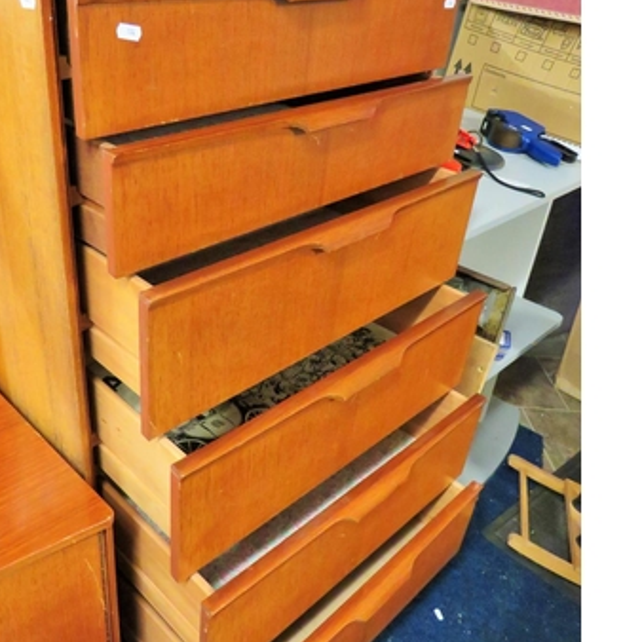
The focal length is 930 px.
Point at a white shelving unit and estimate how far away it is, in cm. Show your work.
Pixel: (509, 263)
Endpoints: (483, 479), (521, 156)
Span in the image = sqrt((521 - 483)^2 + (479 - 156)^2) = 325 px
Physical span ≈ 62.0 cm
Distance from the camera = focal length * physical span / span in the image = 930 * 62.0 / 325 = 177.4 cm
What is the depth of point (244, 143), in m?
0.92
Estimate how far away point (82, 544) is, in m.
1.05
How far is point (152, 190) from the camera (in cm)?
87.8
